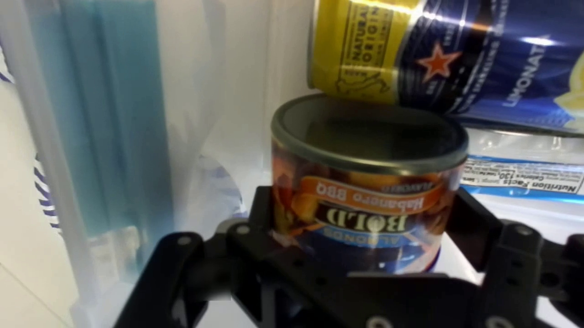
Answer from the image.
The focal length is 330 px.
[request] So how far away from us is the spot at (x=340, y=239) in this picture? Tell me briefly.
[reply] The distance from the camera to the spot at (x=340, y=239) is 12.0 cm.
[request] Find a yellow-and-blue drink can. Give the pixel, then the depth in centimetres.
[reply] (x=438, y=59), 11.5 cm
